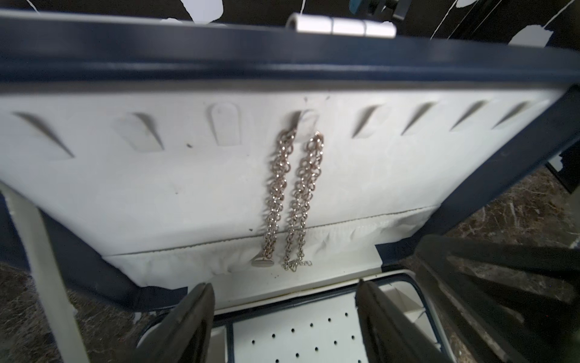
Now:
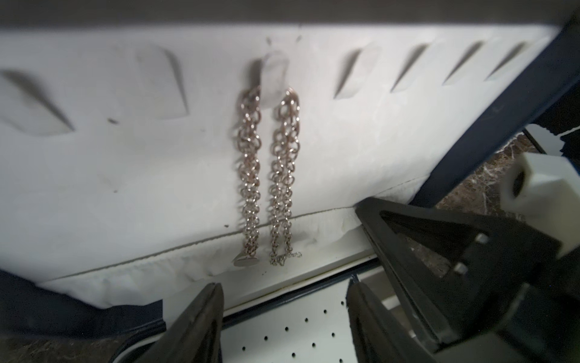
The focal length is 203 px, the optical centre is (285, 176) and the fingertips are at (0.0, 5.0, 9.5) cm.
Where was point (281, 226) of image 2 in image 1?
[295, 234]
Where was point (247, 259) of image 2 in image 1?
[263, 260]
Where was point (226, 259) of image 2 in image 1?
[245, 258]
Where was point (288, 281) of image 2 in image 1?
[297, 287]
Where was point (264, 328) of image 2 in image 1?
[272, 327]
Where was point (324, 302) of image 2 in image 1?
[329, 310]
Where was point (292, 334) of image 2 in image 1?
[298, 335]
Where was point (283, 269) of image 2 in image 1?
[294, 276]
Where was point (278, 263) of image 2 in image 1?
[290, 268]
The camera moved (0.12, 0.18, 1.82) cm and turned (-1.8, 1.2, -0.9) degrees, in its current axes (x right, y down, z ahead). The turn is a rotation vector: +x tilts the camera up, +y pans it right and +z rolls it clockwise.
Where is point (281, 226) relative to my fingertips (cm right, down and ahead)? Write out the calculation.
Match in image 1: (295, 234)
Lens distortion: small
Corrected for the turn = (295, 234) rotated by (1.8, -1.2, 0.9) degrees = (290, 227)
Parallax in x = 290 − 281 = 9 px, too small to triangulate
Depth ≈ 11.8 cm
Right of the camera ≈ -0.2 cm
Down from the camera ≈ 2.7 cm
Offset = (right, down, depth) − fingertips = (-0.2, 2.7, 11.8) − (0.0, 5.0, 9.5) = (-0.2, -2.3, 2.3) cm
Is that point where the fingertips would close? no
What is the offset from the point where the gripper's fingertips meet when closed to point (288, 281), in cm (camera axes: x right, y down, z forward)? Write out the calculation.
Match in image 1: (297, 287)
Lens distortion: small
Corrected for the turn = (297, 287) rotated by (1.8, -1.2, 0.9) degrees = (291, 279)
Parallax in x = 291 − 288 = 3 px, too small to triangulate
Depth ≈ 15.2 cm
Right of the camera ≈ 0.3 cm
Down from the camera ≈ 7.4 cm
Offset = (right, down, depth) − fingertips = (0.3, 7.4, 15.2) − (0.0, 5.0, 9.5) = (0.3, 2.4, 5.7) cm
Is that point where the fingertips would close? no
